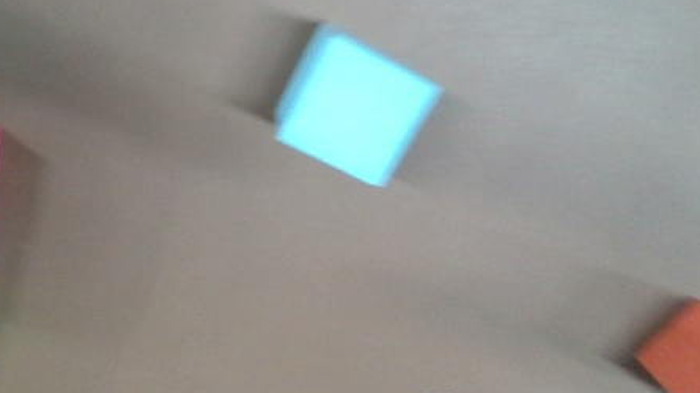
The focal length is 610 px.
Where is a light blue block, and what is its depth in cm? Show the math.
Pixel: (353, 107)
Endpoints: (324, 161), (382, 55)
Size in pixels = sqrt((382 - 324)^2 + (161 - 55)^2) = 121 px
Real size ≈ 6.0 cm
Depth = focal length * real size / size in pixels = 610 * 6.0 / 121 = 30.2 cm
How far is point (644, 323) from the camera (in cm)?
42.3
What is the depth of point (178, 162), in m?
0.376
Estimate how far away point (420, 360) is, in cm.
43.1
